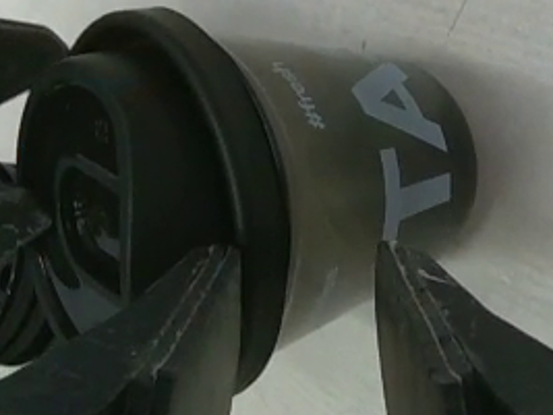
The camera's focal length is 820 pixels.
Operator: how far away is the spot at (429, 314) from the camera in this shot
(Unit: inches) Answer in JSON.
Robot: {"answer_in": 4.1}
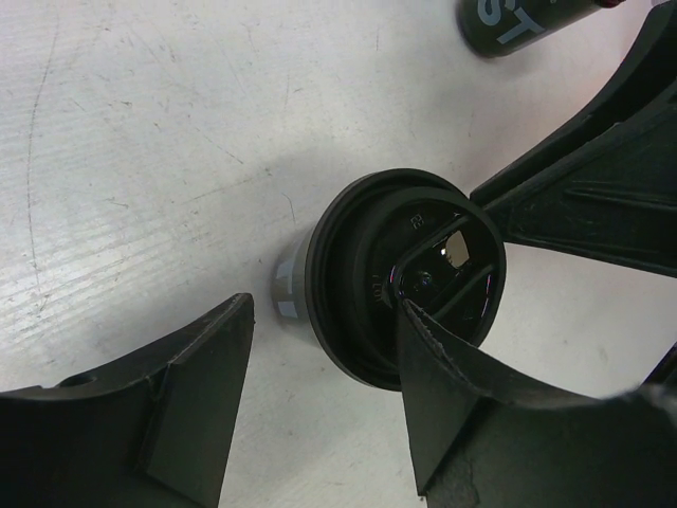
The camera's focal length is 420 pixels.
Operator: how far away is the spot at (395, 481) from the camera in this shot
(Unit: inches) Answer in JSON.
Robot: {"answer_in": 10.3}
